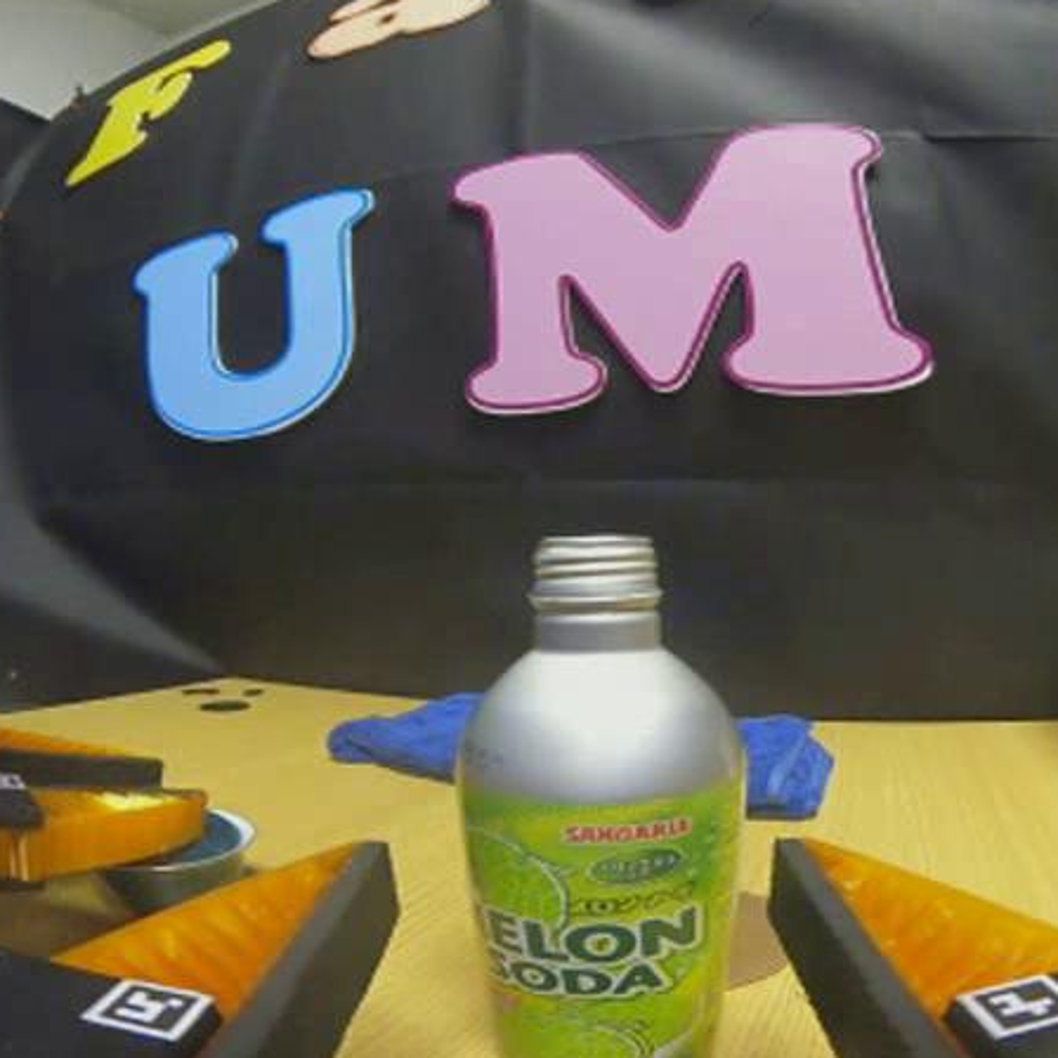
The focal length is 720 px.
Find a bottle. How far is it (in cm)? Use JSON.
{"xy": [605, 752], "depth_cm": 15.3}
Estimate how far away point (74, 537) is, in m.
0.715
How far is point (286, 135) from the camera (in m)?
0.584
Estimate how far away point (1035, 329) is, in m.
0.456
